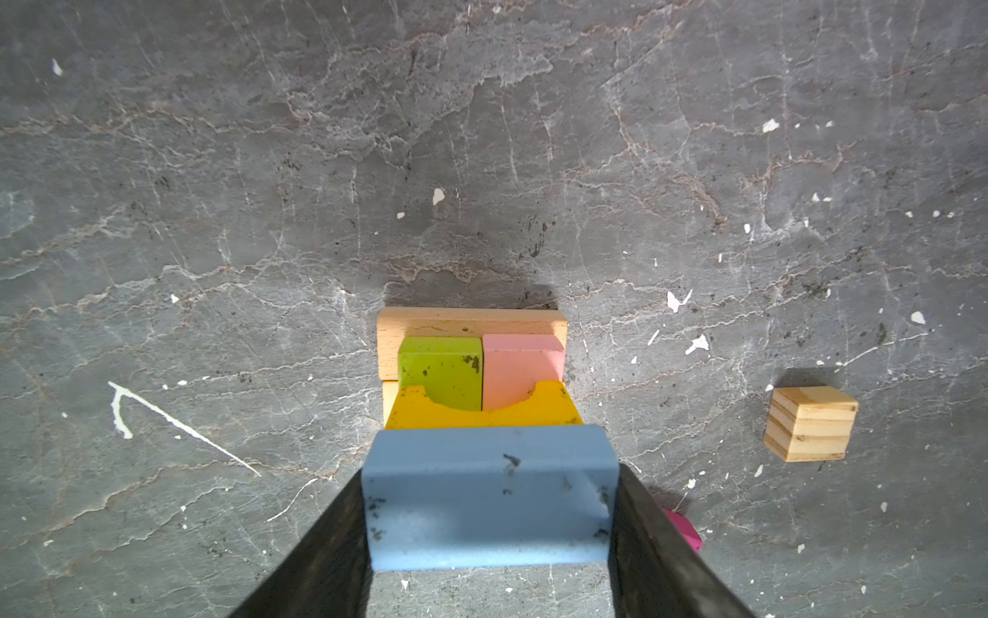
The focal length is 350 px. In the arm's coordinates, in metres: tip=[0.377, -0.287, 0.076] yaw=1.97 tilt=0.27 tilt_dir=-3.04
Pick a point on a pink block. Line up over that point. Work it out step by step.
Pink block: at (523, 359)
Going straight down, the gripper lands at: (490, 492)
Error right in the image ≈ 0.015 m
Error up in the image ≈ 0.022 m
Image right, in the arm's axes = (cos(yaw), sin(yaw)) = (cos(1.97), sin(1.97)) = (-0.389, 0.921)
Image up, in the arm's axes = (-sin(yaw), cos(yaw)) = (-0.921, -0.389)
Move = error right × image right + error up × image up = 0.015 × (-0.389, 0.921) + 0.022 × (-0.921, -0.389) = (-0.026, 0.005) m
Goal = tip + move = (0.377, -0.287) + (-0.026, 0.005) = (0.351, -0.282) m
Length of the move = √((-0.026)² + 0.005²) = 0.026 m
Lined up to begin with (within 0.02 m)? 0.026 ≥ 0.02, so no
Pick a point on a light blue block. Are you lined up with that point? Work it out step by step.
Light blue block: at (489, 496)
Going straight down, the gripper lands at: (490, 492)
Error right in the image ≈ -0.001 m
Error up in the image ≈ 0.008 m
Image right, in the arm's axes = (cos(yaw), sin(yaw)) = (cos(1.97), sin(1.97)) = (-0.389, 0.921)
Image up, in the arm's axes = (-sin(yaw), cos(yaw)) = (-0.921, -0.389)
Move = error right × image right + error up × image up = -0.001 × (-0.389, 0.921) + 0.008 × (-0.921, -0.389) = (-0.007, -0.004) m
Goal = tip + move = (0.377, -0.287) + (-0.007, -0.004) = (0.370, -0.291) m
Length of the move = √((-0.007)² + (-0.004)²) = 0.008 m
Lined up (within 0.02 m)? 0.008 < 0.02, so yes
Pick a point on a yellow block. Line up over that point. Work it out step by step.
Yellow block: at (547, 408)
Going straight down, the gripper lands at: (490, 492)
Error right in the image ≈ 0.019 m
Error up in the image ≈ 0.014 m
Image right, in the arm's axes = (cos(yaw), sin(yaw)) = (cos(1.97), sin(1.97)) = (-0.389, 0.921)
Image up, in the arm's axes = (-sin(yaw), cos(yaw)) = (-0.921, -0.389)
Move = error right × image right + error up × image up = 0.019 × (-0.389, 0.921) + 0.014 × (-0.921, -0.389) = (-0.020, 0.012) m
Goal = tip + move = (0.377, -0.287) + (-0.020, 0.012) = (0.357, -0.275) m
Length of the move = √((-0.020)² + 0.012²) = 0.023 m
Lined up to begin with (within 0.02 m)? 0.023 ≥ 0.02, so no
